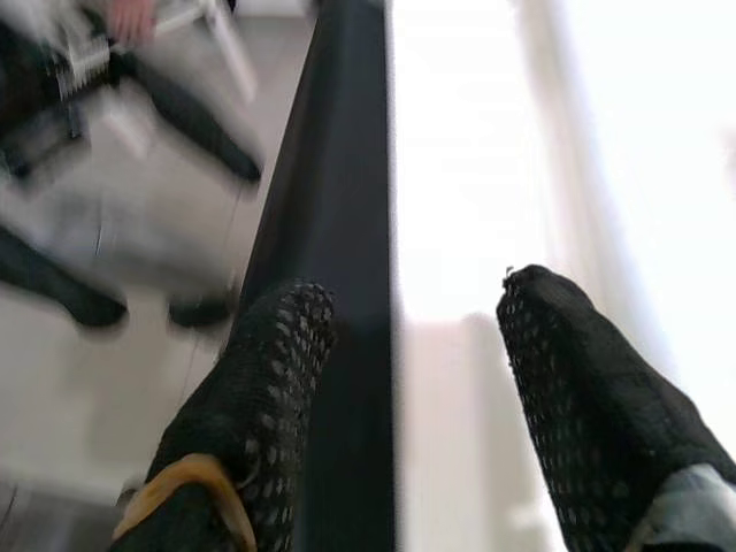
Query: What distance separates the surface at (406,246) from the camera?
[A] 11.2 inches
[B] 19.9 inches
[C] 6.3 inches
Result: C
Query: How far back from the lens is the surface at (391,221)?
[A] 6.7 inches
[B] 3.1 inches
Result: A
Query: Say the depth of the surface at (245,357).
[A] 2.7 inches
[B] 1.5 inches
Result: A
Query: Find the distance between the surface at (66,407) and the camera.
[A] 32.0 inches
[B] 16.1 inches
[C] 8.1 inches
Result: A
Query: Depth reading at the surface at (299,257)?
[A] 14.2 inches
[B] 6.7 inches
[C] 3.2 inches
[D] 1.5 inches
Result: B
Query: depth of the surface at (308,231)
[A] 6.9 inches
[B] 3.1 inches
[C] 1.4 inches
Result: A
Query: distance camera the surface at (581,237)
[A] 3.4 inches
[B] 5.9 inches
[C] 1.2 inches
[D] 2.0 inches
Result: B
